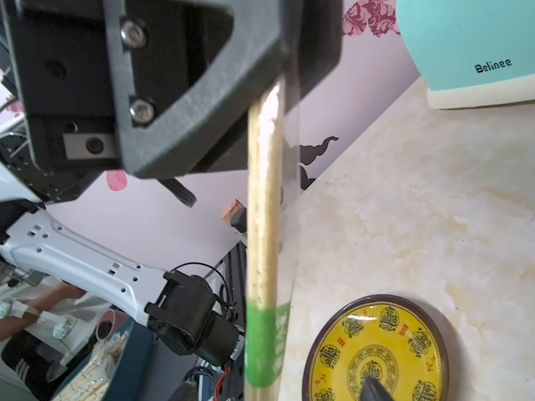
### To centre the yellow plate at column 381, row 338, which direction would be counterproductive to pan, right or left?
Left

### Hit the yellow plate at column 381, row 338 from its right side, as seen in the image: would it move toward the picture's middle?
Yes

